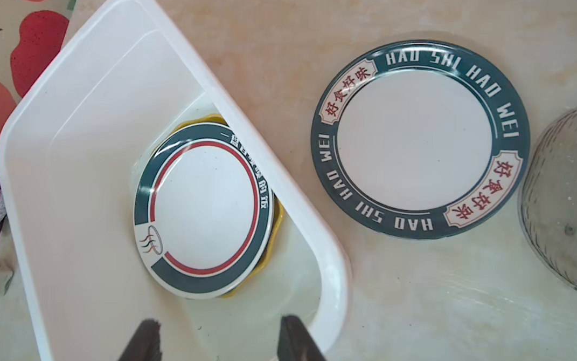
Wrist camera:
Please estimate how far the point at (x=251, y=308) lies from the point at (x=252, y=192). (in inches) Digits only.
4.5

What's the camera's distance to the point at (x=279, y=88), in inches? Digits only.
17.4

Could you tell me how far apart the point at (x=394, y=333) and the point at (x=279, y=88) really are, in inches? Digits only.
10.3

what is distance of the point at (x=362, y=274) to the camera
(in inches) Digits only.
15.0

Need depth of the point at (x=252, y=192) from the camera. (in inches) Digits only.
16.6

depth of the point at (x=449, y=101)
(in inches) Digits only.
15.2

